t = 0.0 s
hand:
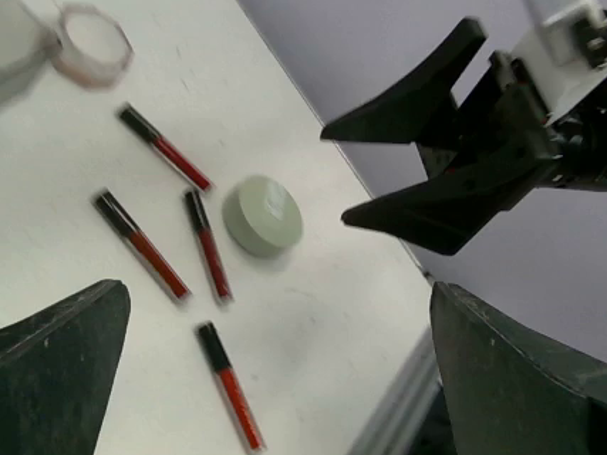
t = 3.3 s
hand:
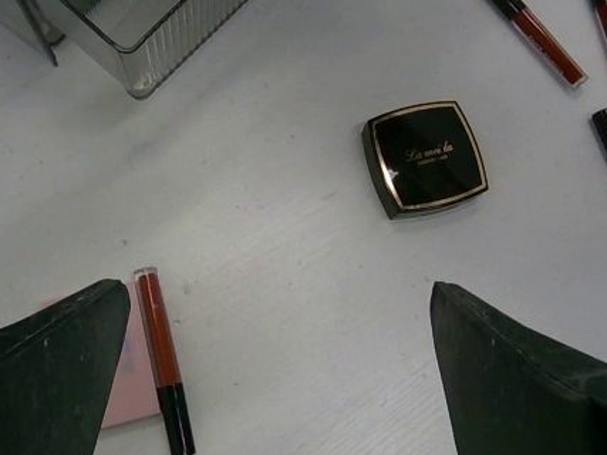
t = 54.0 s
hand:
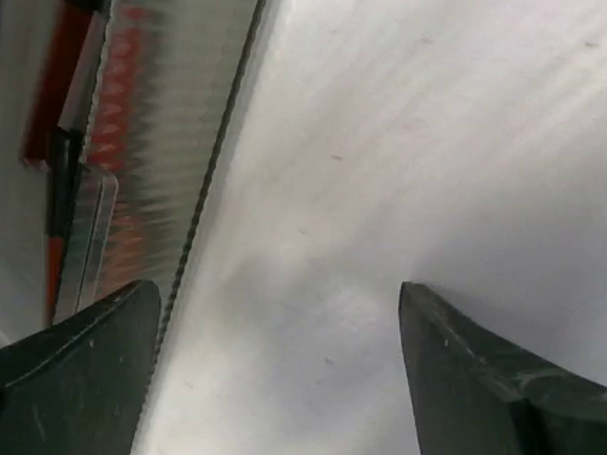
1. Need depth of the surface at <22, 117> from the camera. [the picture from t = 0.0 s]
408 millimetres
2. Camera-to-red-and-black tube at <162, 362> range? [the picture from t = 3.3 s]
301 millimetres
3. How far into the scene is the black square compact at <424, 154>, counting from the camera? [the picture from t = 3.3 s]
341 millimetres
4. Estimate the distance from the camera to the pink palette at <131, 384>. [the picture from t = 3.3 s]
298 millimetres
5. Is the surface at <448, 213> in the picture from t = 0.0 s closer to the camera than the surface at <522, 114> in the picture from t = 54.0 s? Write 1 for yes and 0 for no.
0
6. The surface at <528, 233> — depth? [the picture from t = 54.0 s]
132 millimetres
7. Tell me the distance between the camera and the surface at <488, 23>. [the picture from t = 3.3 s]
393 millimetres
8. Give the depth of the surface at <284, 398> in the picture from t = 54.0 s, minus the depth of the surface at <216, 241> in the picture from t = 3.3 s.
-146 millimetres
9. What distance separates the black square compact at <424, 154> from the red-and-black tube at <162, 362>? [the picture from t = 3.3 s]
194 millimetres
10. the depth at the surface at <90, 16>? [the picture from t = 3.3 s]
349 millimetres
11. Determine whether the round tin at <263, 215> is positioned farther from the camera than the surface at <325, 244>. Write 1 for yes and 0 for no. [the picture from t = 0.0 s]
0
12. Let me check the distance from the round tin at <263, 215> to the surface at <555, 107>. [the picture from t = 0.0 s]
266 millimetres
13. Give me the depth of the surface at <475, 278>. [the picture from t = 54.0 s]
141 millimetres
